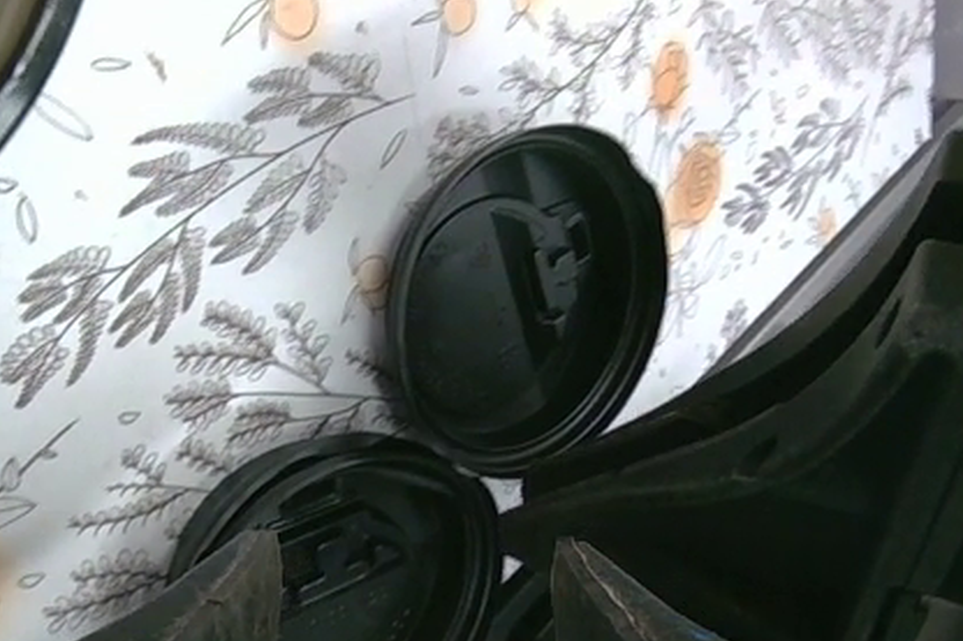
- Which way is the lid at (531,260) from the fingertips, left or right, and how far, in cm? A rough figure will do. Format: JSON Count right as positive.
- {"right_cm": 3}
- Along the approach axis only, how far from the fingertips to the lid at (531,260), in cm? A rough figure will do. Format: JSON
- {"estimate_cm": 11}
